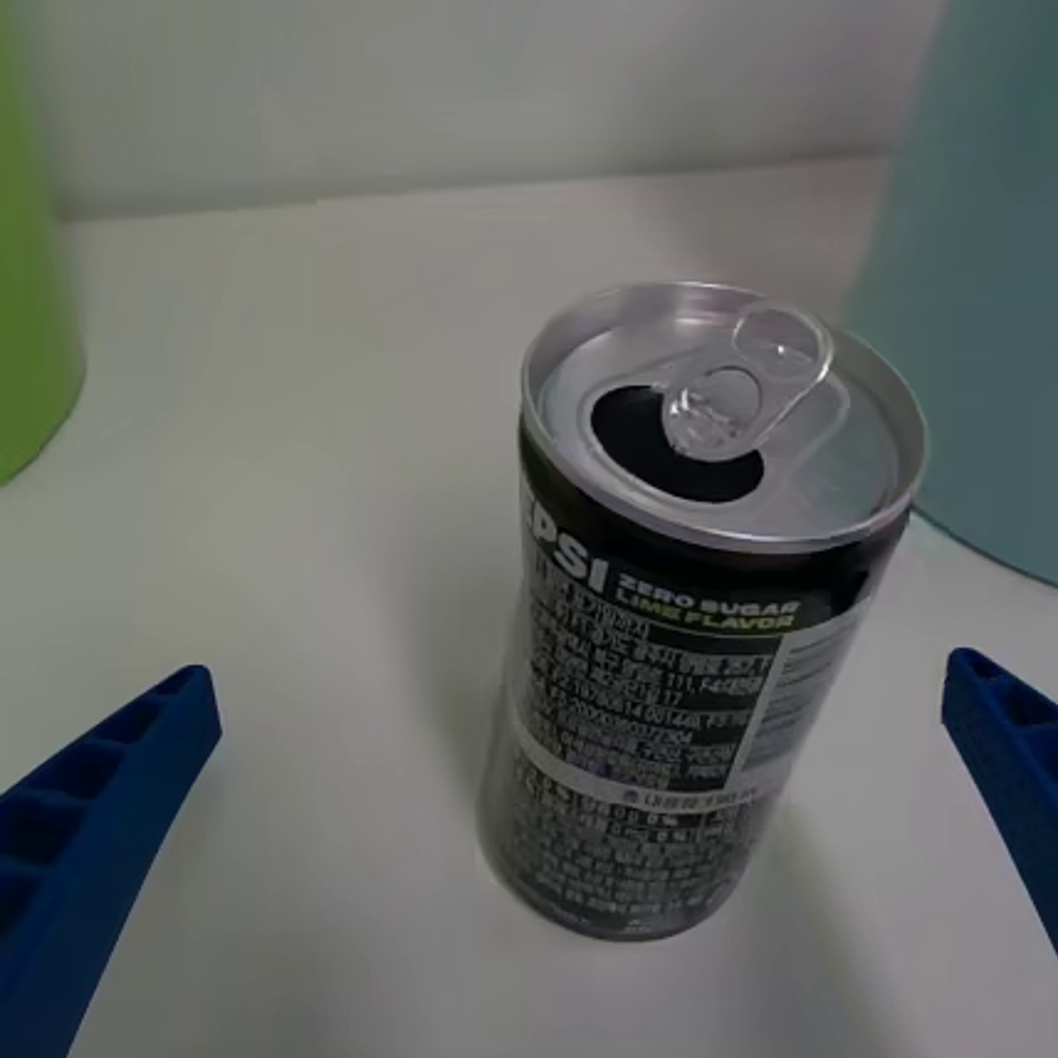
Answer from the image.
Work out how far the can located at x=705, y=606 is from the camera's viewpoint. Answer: approximately 111 mm
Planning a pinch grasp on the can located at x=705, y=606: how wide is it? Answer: approximately 44 mm
